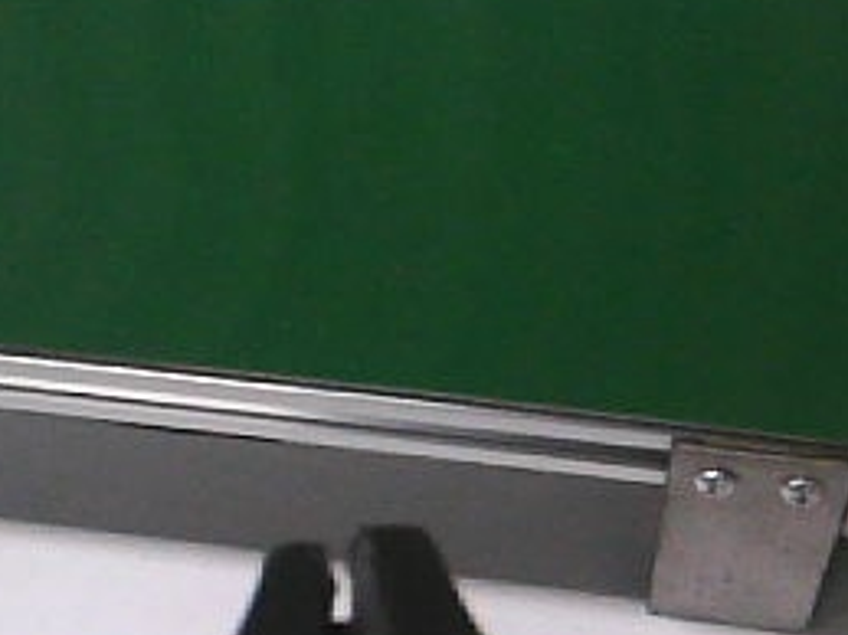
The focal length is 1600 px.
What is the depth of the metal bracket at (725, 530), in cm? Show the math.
True size ~ 3.3 cm
Edges: (662, 522), (834, 545)
Size in pixels = sqrt((834 - 662)**2 + (545 - 522)**2) = 174 px
Distance = focal length * true size / size in pixels = 1600 * 3.3 / 174 = 30.3 cm
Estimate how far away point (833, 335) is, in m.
0.31
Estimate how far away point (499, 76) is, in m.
0.36
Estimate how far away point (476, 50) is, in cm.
36.3
